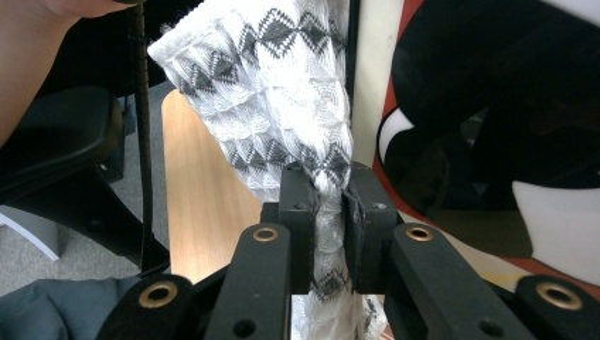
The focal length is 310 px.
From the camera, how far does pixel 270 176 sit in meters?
0.12

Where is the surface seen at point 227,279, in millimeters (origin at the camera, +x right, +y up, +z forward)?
(-14, -21, 58)

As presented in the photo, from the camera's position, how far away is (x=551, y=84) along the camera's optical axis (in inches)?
2.61

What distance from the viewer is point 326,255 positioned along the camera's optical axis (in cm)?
9.2

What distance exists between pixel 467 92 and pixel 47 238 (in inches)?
52.23

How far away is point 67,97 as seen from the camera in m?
0.28

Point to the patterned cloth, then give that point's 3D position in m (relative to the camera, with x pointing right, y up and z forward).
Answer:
[283,91], at (-0.004, 0.021, 0.084)

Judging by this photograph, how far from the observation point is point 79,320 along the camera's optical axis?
28.6 cm

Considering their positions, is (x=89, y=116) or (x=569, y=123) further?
(x=89, y=116)

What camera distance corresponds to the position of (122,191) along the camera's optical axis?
1169 mm

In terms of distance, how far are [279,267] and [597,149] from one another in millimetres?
76

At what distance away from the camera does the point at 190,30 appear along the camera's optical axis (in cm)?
8.8

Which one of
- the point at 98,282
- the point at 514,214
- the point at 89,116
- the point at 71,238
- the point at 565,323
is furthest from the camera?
the point at 71,238

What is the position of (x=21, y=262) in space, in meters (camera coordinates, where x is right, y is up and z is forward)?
(-0.965, -0.324, 1.063)

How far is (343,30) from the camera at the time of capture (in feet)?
0.26

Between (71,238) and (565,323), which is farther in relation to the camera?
(71,238)

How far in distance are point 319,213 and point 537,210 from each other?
6.3 cm
